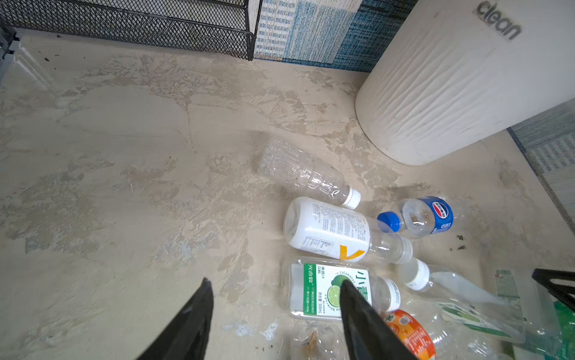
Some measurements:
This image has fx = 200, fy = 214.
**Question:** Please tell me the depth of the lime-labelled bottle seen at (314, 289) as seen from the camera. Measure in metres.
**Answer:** The depth is 0.247 m.

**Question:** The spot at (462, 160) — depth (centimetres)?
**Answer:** That's 46.5 cm.

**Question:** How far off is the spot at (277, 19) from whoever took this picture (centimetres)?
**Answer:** 39.7 cm from the camera.

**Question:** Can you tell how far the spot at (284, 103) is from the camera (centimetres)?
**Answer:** Looks like 40.2 cm.

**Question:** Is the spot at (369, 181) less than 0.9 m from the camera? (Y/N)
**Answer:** Y.

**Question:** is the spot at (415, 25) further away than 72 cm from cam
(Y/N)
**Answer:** N.

